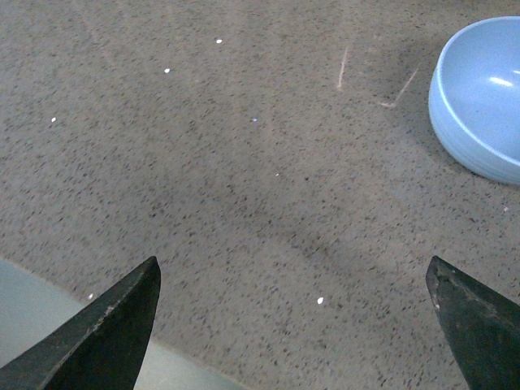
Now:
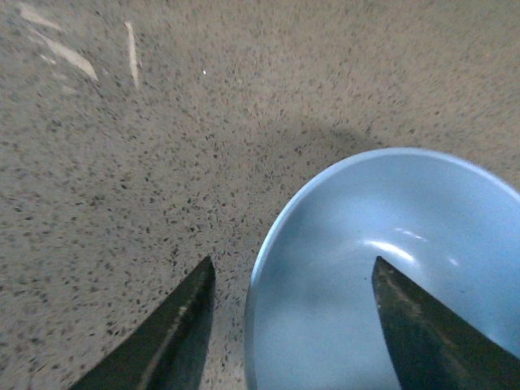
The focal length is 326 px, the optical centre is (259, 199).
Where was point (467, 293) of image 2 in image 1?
out of view
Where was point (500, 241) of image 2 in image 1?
out of view
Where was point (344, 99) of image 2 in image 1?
out of view
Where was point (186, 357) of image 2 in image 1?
on the gripper
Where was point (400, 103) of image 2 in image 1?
out of view
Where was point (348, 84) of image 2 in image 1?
out of view
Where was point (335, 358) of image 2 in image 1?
out of view
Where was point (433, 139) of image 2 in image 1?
out of view
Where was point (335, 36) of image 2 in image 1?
out of view
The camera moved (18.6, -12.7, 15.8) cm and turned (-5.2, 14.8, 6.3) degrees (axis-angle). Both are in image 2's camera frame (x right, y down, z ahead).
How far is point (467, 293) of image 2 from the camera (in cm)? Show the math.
In image 1: out of view, so can't triangulate
Depth ~ 15.0 cm
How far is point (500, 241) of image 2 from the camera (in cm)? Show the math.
In image 1: out of view, so can't triangulate
Depth ~ 13.7 cm
